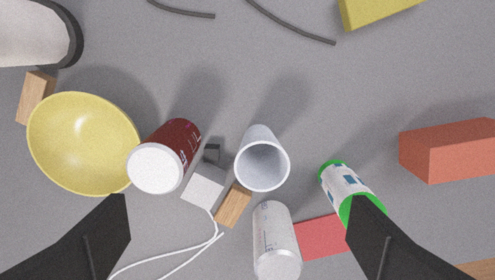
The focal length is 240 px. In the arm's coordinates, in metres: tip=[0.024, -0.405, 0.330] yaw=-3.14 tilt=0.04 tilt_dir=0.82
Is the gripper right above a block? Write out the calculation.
Block: pixel (211, 153)
Where the gripper would land: (245, 101)
Error right in the picture ≈ -0.050 m
Error up in the picture ≈ -0.077 m
Picture right, in the arm's axes = (cos(yaw), sin(yaw)) = (cos(-3.14), sin(-3.14)) = (-1.000, -0.002)
Picture up, in the arm's axes = (-sin(yaw), cos(yaw)) = (0.002, -1.000)
Move = error right × picture right + error up × picture up = -0.050 × (-1.000, -0.002) + (-0.077) × (0.002, -1.000) = (0.050, 0.077) m
Target = tip + move = (0.024, -0.405) + (0.050, 0.077) = (0.074, -0.328) m
Distance to move = √(0.050² + 0.077²) = 0.092 m
Lined up (within 0.02 m)? 0.092 ≥ 0.02, so no
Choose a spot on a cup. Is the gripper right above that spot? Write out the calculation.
Cup: pixel (261, 160)
Where the gripper would land: (245, 101)
Error right in the picture ≈ 0.026 m
Error up in the picture ≈ -0.082 m
Picture right, in the arm's axes = (cos(yaw), sin(yaw)) = (cos(-3.14), sin(-3.14)) = (-1.000, -0.002)
Picture up, in the arm's axes = (-sin(yaw), cos(yaw)) = (0.002, -1.000)
Move = error right × picture right + error up × picture up = 0.026 × (-1.000, -0.002) + (-0.082) × (0.002, -1.000) = (-0.026, 0.082) m
Target = tip + move = (0.024, -0.405) + (-0.026, 0.082) = (-0.002, -0.323) m
Distance to move = √((-0.026)² + 0.082²) = 0.086 m
Lined up (within 0.02 m)? 0.086 ≥ 0.02, so no
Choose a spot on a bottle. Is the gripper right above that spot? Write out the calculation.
Bottle: pixel (344, 188)
Where the gripper would land: (245, 101)
Error right in the picture ≈ 0.136 m
Error up in the picture ≈ -0.098 m
Picture right, in the arm's axes = (cos(yaw), sin(yaw)) = (cos(-3.14), sin(-3.14)) = (-1.000, -0.002)
Picture up, in the arm's axes = (-sin(yaw), cos(yaw)) = (0.002, -1.000)
Move = error right × picture right + error up × picture up = 0.136 × (-1.000, -0.002) + (-0.098) × (0.002, -1.000) = (-0.136, 0.098) m
Target = tip + move = (0.024, -0.405) + (-0.136, 0.098) = (-0.112, -0.307) m
Distance to move = √((-0.136)² + 0.098²) = 0.168 m
Lined up (within 0.02 m)? 0.168 ≥ 0.02, so no
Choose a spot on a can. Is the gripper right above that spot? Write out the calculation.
Can: pixel (164, 157)
Where the gripper would land: (245, 101)
Error right in the picture ≈ -0.088 m
Error up in the picture ≈ -0.042 m
Picture right, in the arm's axes = (cos(yaw), sin(yaw)) = (cos(-3.14), sin(-3.14)) = (-1.000, -0.002)
Picture up, in the arm's axes = (-sin(yaw), cos(yaw)) = (0.002, -1.000)
Move = error right × picture right + error up × picture up = -0.088 × (-1.000, -0.002) + (-0.042) × (0.002, -1.000) = (0.088, 0.042) m
Target = tip + move = (0.024, -0.405) + (0.088, 0.042) = (0.112, -0.363) m
Distance to move = √(0.088² + 0.042²) = 0.098 m
Lined up (within 0.02 m)? 0.098 ≥ 0.02, so no
